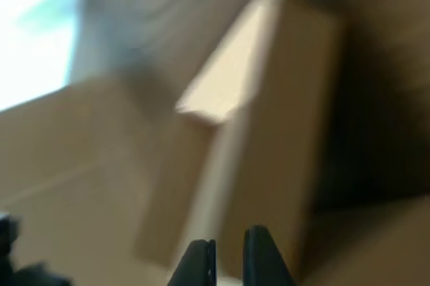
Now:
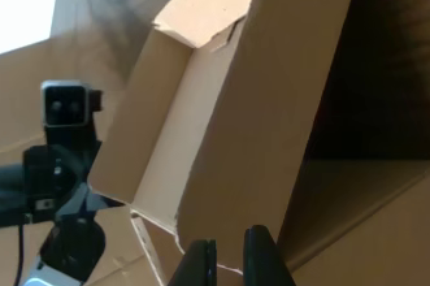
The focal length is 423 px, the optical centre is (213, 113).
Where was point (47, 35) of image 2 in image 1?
[63, 85]
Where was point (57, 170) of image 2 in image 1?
moved
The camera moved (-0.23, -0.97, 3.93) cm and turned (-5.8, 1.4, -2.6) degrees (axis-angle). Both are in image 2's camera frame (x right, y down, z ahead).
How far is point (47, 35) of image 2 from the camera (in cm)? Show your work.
In image 1: (63, 85)
Lens distortion: small
Without the rotation = (63, 85) rotated by (5.8, -1.4, 2.6) degrees = (52, 34)
Parallax in x = 52 - 47 = 5 px, too small to triangulate
Estimated depth ≈ 101.5 cm
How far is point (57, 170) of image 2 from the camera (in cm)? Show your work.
In image 1: it moved, so can't triangulate
Estimated depth ≈ 39.8 cm
